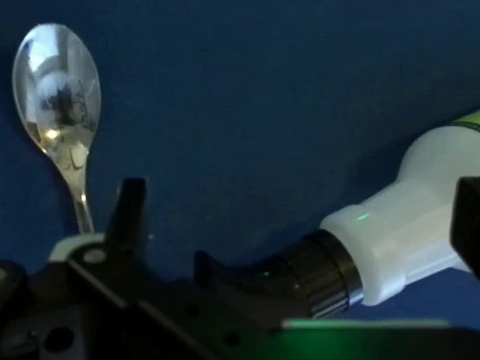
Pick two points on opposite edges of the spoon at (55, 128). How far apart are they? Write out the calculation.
Physical size ≈ 2.7 cm
Endpoints: (25, 128), (96, 128)
Size in the image = 96 - 25 = 71 px
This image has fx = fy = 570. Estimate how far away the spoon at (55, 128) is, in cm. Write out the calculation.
Depth = focal length * physical size / size in the image = 570 * 2.7 / 71 = 21.7 cm
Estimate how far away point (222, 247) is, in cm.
25.0
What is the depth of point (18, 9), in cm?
23.4
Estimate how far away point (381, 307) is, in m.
0.272
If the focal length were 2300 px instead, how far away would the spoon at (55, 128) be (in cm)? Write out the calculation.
Depth = focal length * physical size / size in the image = 2300 * 2.7 / 71 = 87.5 cm
